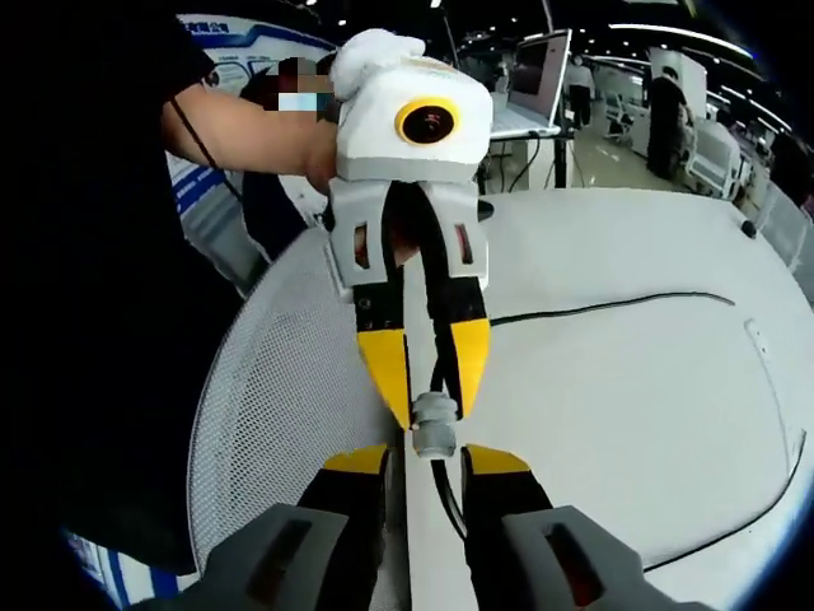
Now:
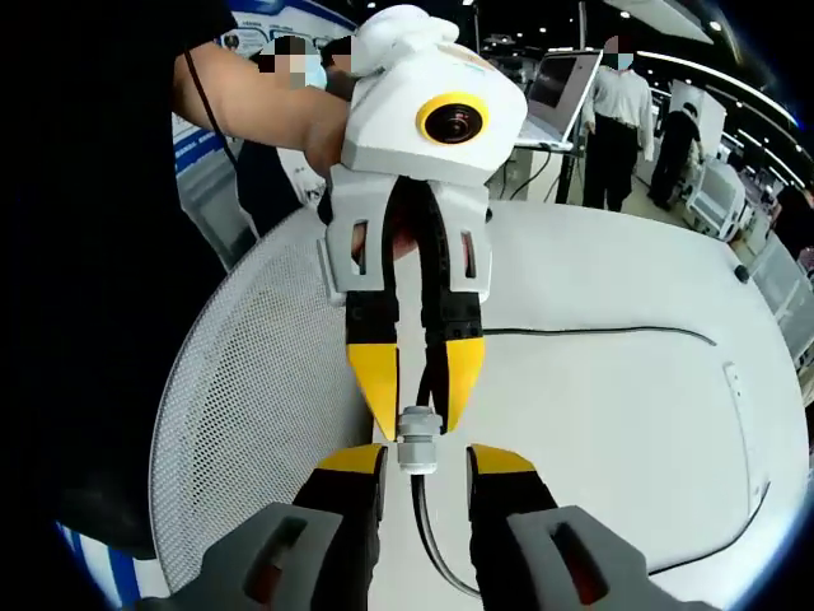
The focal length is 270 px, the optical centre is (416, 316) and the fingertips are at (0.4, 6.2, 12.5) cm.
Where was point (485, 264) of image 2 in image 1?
[481, 250]
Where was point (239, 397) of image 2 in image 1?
[270, 411]
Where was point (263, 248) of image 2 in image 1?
[276, 270]
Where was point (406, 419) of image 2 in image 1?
[419, 405]
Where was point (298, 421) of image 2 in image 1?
[329, 428]
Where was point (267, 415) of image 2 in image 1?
[299, 425]
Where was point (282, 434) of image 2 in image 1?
[315, 442]
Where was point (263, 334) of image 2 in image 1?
[287, 349]
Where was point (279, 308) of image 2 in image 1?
[299, 324]
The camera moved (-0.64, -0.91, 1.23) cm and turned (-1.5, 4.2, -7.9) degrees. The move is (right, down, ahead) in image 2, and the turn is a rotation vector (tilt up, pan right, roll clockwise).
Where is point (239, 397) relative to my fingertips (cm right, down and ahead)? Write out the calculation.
In image 1: (270, 411)
Lens distortion: too large to triangulate
Estimated depth ≈ 18.6 cm
Right of the camera ≈ -15.1 cm
Down from the camera ≈ 6.9 cm
Offset = (right, down, depth) - fingertips = (-15.1, 6.9, 18.6) - (0.4, 6.2, 12.5) = (-15.5, 0.7, 6.1) cm
Between the fingers? no
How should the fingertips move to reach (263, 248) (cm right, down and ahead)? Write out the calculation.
In image 1: (276, 270)
Lens distortion: too large to triangulate
Estimated depth ≈ 22.7 cm
Right of the camera ≈ -14.9 cm
Down from the camera ≈ -6.6 cm
Offset = (right, down, depth) - fingertips = (-14.9, -6.6, 22.7) - (0.4, 6.2, 12.5) = (-15.3, -12.8, 10.2) cm
Between the fingers? no
